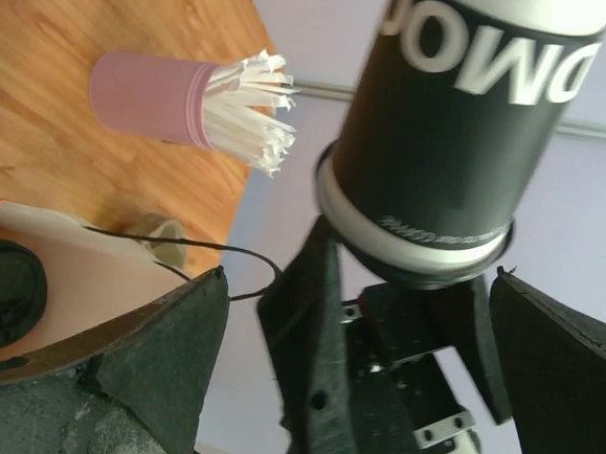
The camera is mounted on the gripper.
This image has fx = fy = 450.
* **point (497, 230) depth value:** 6.3 in
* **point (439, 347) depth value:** 10.1 in
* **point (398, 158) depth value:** 5.8 in
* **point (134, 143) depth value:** 26.8 in
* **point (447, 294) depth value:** 9.9 in
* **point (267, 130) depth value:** 22.0 in
